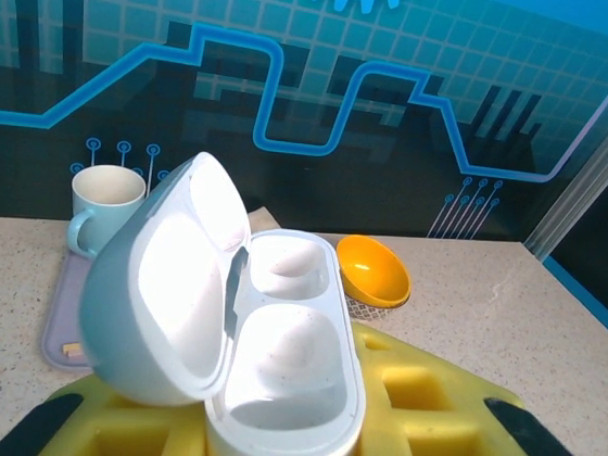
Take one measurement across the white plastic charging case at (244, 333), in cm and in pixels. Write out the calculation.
True span ~ 4.1 cm
Edge pixels: (115, 237), (362, 421)
Span in pixels = sqrt((362 - 115)**2 + (421 - 237)**2) = 308 px
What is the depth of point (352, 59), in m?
0.556
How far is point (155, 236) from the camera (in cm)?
6.0
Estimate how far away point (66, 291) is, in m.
0.486
